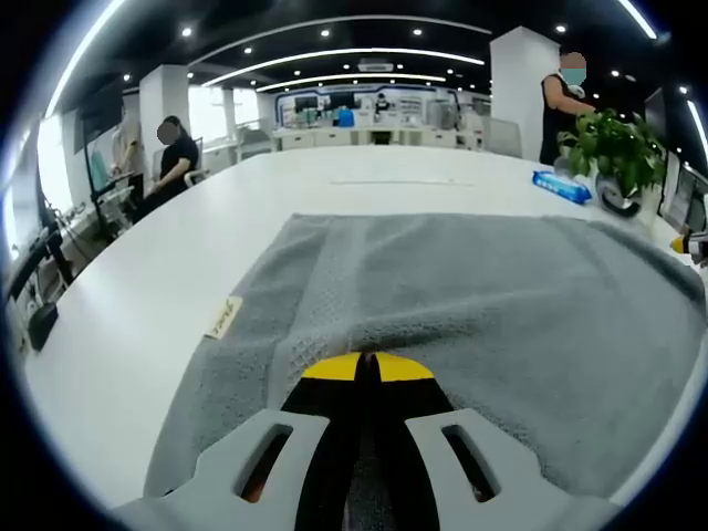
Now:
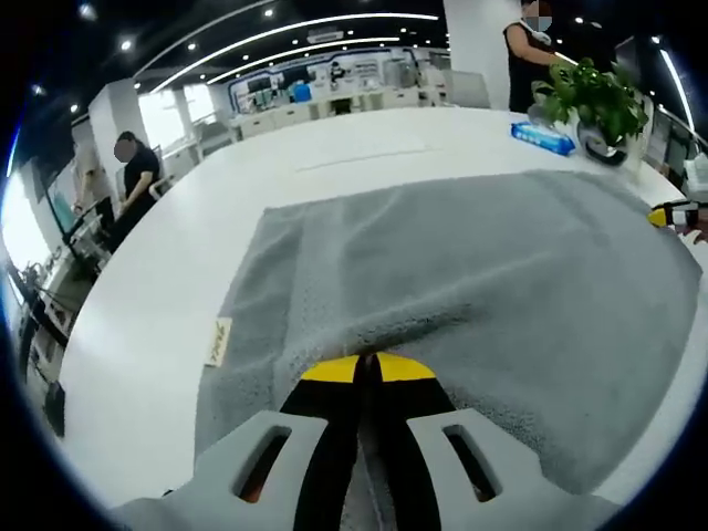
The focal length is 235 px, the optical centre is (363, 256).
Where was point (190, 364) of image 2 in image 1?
[201, 316]
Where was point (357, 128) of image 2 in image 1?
[393, 159]
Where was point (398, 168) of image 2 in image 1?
[423, 197]
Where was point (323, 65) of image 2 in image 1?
[369, 95]
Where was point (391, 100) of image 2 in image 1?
[429, 139]
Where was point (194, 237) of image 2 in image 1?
[227, 220]
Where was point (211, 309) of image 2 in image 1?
[234, 276]
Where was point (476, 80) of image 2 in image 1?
[512, 129]
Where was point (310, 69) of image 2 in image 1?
[356, 96]
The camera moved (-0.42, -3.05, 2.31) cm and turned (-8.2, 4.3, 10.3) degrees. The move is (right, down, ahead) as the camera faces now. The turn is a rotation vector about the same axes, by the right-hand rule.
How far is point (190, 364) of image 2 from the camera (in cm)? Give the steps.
In image 1: (201, 316)
Lens distortion: too large to triangulate
Depth by eye ~ 12.6 cm
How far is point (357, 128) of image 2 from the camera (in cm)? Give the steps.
In image 1: (393, 159)
Lens distortion: too large to triangulate
Depth by eye ~ 56.8 cm
